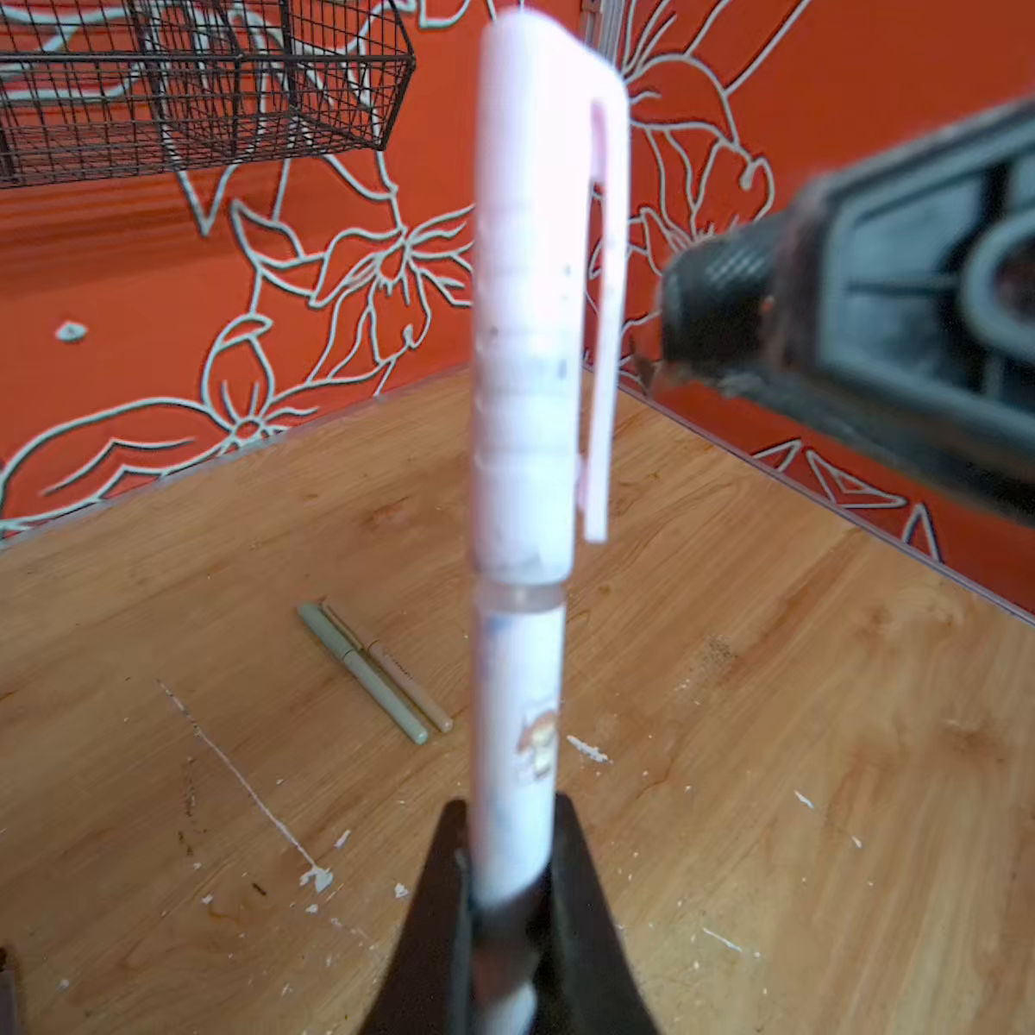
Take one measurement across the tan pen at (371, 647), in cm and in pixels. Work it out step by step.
Physical span ≈ 13.8 cm
Opposite edges: (323, 599), (452, 728)
Span in the image = √((452 − 323)² + (728 − 599)²) = 182 px
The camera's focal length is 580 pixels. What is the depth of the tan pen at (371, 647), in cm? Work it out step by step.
Distance = focal length × physical span ÷ span in the image = 580 × 13.8 ÷ 182 = 44.0 cm
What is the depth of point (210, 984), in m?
0.28
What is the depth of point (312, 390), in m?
0.64
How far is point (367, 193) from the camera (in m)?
0.58
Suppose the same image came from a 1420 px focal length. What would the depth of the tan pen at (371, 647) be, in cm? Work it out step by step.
Distance = focal length × physical span ÷ span in the image = 1420 × 13.8 ÷ 182 = 107.7 cm
